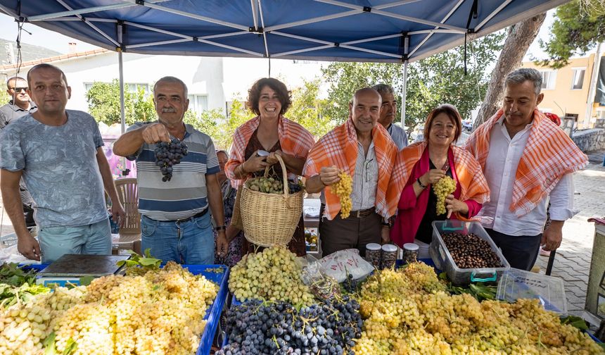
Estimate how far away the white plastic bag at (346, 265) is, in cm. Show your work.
Opposite edges: (321, 270), (370, 263)
True span ≈ 31.0 cm
Span in the image = √((370 - 321)² + (270 - 263)²) = 49 px
Focal length ≈ 320 px
Depth = focal length × true span / span in the image = 320 × 31.0 / 49 = 202.4 cm
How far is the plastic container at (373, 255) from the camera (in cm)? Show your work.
Opposite edges: (376, 243), (374, 267)
True span ≈ 16.0 cm
Span in the image = √((376 - 374)² + (267 - 243)²) = 24 px
Depth = focal length × true span / span in the image = 320 × 16.0 / 24 = 213.3 cm
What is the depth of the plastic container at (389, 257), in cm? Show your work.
Opposite edges: (389, 243), (389, 268)
True span ≈ 16.0 cm
Span in the image = 268 - 243 = 25 px
Depth = focal length × true span / span in the image = 320 × 16.0 / 25 = 204.8 cm
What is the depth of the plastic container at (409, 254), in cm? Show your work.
Opposite edges: (410, 243), (410, 263)
True span ≈ 13.8 cm
Span in the image = 263 - 243 = 20 px
Depth = focal length × true span / span in the image = 320 × 13.8 / 20 = 220.8 cm
